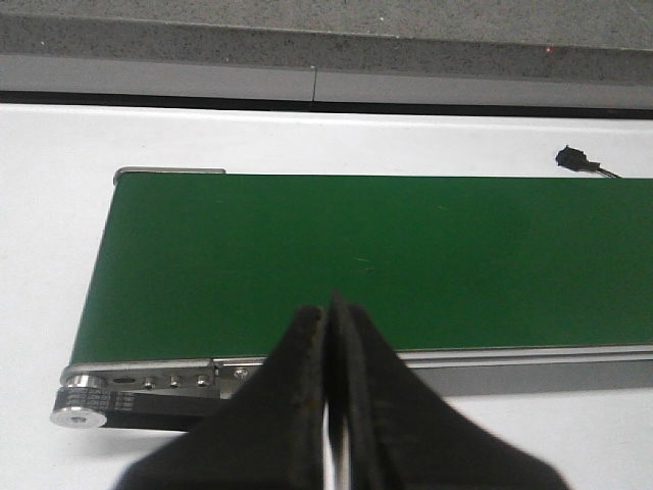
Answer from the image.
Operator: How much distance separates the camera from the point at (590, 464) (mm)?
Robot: 338 mm.
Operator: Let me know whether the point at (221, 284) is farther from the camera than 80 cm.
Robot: Nope.
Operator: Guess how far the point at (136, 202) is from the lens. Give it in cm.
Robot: 35.5 cm.
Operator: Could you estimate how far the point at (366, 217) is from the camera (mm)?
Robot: 370 mm.
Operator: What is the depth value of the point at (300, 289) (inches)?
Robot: 12.7 in.
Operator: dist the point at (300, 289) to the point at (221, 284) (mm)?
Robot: 50 mm.
